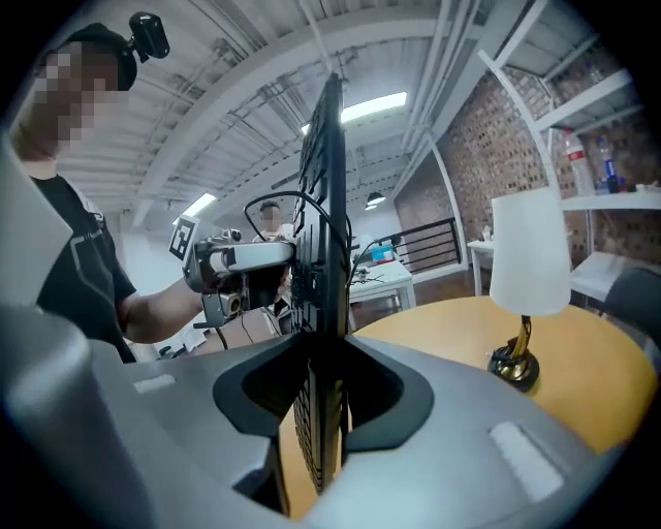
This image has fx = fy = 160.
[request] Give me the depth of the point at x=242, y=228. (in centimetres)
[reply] Approx. 491.1 centimetres
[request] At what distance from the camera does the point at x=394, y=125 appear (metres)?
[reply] Approx. 2.149 metres
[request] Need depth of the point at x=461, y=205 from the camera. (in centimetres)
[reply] Approx. 218.7 centimetres
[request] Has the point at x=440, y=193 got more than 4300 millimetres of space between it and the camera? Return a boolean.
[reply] False
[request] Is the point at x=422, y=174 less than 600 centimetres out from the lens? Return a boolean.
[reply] True
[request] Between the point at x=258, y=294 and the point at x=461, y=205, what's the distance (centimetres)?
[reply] Approx. 338.1 centimetres
